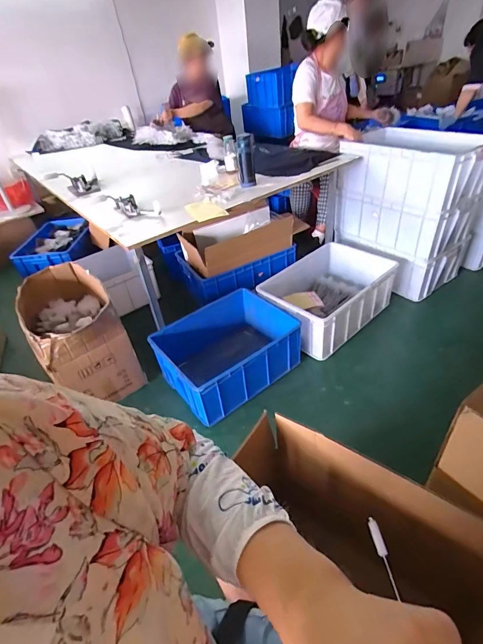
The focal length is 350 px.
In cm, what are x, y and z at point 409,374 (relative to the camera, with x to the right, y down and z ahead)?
(71.7, 22.6, 148.4)

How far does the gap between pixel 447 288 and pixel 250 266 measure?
1.055 meters

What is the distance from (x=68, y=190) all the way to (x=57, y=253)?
63.4 centimetres

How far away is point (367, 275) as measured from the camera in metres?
1.877

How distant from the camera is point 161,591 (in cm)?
20.2

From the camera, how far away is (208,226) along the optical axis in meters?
1.861

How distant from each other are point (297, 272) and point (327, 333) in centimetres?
51.2

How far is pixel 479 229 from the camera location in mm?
1756

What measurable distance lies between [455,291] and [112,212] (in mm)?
1728

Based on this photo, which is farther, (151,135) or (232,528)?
(151,135)

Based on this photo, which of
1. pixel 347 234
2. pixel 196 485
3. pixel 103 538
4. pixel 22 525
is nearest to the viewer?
pixel 22 525

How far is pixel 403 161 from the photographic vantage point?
1488 millimetres

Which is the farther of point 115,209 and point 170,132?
point 170,132

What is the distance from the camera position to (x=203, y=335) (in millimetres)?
1694

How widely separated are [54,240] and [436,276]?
2.396m

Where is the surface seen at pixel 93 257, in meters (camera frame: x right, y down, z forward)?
(-0.923, -0.402, 2.169)

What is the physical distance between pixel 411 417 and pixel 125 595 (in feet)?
4.522

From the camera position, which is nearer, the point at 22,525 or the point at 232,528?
the point at 22,525

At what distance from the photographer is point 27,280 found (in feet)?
4.960

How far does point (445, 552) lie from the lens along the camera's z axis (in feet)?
2.945

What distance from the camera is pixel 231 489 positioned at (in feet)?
0.969

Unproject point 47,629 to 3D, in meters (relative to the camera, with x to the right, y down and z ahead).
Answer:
(-0.079, 0.126, 0.142)

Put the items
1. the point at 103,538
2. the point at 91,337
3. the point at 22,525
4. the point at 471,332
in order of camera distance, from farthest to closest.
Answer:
1. the point at 471,332
2. the point at 91,337
3. the point at 103,538
4. the point at 22,525
